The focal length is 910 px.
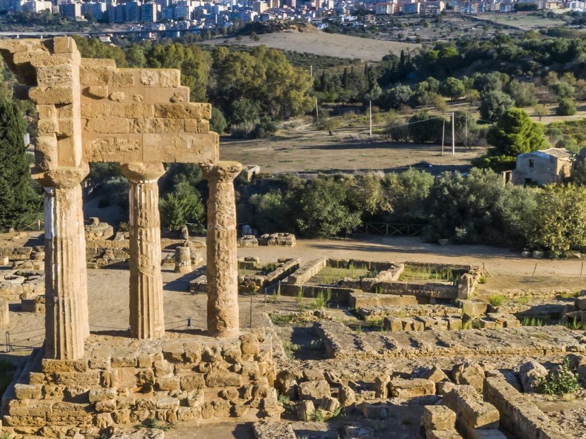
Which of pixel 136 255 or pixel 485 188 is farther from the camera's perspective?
pixel 485 188

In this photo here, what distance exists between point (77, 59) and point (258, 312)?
9548 millimetres

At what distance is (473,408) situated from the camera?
14.0 meters

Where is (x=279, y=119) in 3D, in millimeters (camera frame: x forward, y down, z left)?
(72870, -7879, 1113)

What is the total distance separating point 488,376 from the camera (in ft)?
51.8

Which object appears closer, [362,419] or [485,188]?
[362,419]

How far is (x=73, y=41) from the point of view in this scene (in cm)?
1423

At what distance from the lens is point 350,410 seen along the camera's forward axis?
50.5 ft

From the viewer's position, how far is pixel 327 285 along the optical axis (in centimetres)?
2695

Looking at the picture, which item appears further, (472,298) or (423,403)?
(472,298)

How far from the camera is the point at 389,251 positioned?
3478 centimetres

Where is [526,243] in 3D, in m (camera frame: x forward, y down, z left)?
(34.48, 0.94, -8.79)

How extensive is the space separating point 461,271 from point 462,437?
52.4 feet

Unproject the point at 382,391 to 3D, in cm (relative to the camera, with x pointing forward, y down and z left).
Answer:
(1593, 306, -159)

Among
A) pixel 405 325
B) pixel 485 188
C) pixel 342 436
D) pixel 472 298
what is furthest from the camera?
pixel 485 188

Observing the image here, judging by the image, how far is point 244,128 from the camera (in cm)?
6699

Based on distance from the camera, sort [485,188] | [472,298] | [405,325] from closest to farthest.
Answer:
1. [405,325]
2. [472,298]
3. [485,188]

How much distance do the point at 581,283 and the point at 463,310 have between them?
21.4 feet

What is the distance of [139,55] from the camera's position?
2706 inches

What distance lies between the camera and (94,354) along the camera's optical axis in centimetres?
1457

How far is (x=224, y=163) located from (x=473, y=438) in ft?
20.5

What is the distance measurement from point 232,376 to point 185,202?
2459 cm

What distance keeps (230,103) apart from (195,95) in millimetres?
9746
